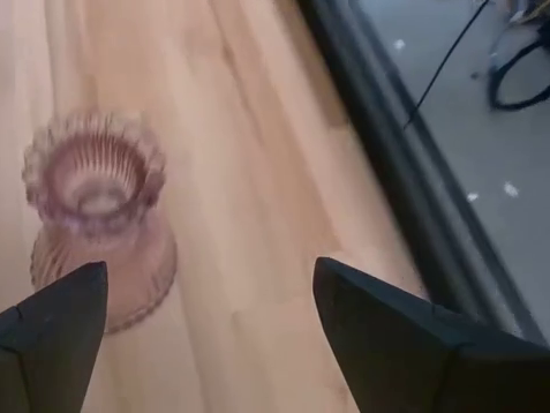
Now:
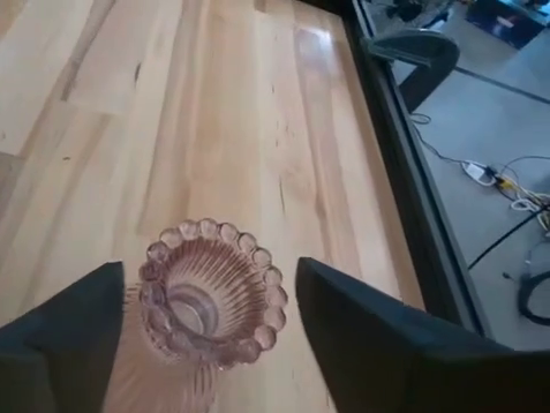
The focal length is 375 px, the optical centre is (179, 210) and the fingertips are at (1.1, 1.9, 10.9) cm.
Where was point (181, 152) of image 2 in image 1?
[76, 42]
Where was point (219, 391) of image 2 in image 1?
[170, 221]
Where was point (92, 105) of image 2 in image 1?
out of view
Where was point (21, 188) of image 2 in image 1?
out of view
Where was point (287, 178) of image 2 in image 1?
[189, 38]
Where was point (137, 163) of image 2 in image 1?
[35, 62]
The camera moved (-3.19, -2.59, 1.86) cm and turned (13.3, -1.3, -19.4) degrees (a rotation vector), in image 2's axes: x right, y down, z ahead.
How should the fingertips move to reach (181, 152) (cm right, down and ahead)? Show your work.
Same point in image 1: (76, 42)
Lens distortion: small
Corrected for the turn = (76, 42) rotated by (-13.3, 1.3, 19.4) degrees = (135, 117)
Disparity in x = 135 − 181 = -46 px
Pixels from centre = 135 − 179 = -44 px
Depth = (focal length × move right − pixels from centre × move ahead) ÷ disparity = (375 × (-3.19) − (-44) × 1.86) ÷ (-46) = (-1196.25 − (-81.84)) ÷ (-46) = -1114.41 ÷ (-46) = 24.2 cm
Right of the camera = (x − centre x) × depth ÷ focal length = (181 − 179) × 24.2 ÷ 375 = 0.1 cm
Down from the camera = (y − centre y) × depth ÷ focal length = (152 − 210) × 24.2 ÷ 375 = -3.7 cm
Offset = (right, down, depth) − fingertips = (0.1, -3.7, 24.2) − (1.1, 1.9, 10.9) = (-1.0, -5.6, 13.3) cm
Between the fingers? no
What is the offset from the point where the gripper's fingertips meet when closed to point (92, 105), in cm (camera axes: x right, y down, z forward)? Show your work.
Same point in image 1: out of view, so can't triangulate
Depth ≈ 23.8 cm
Right of the camera = (x − centre x) × depth ÷ focal length = (92 − 179) × 23.8 ÷ 375 = -5.5 cm
Down from the camera = (y − centre y) × depth ÷ focal length = (105 − 210) × 23.8 ÷ 375 = -6.7 cm
Offset = (right, down, depth) − fingertips = (-5.5, -6.7, 23.8) − (1.1, 1.9, 10.9) = (-6.6, -8.6, 12.9) cm
Between the fingers? no
